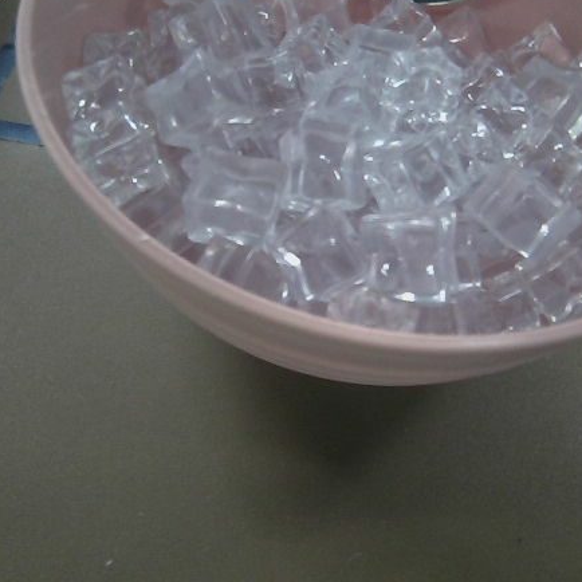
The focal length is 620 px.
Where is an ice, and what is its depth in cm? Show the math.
Pixel: (231, 200)
Opposite edges: (183, 193), (279, 206)
Span in the image = sqrt((279 - 183)^2 + (206 - 193)^2) = 97 px
Real span ≈ 2.7 cm
Distance from the camera = focal length * real span / span in the image = 620 * 2.7 / 97 = 17.3 cm
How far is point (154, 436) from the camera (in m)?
0.20
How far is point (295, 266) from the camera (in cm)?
17.0
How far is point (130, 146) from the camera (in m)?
0.17
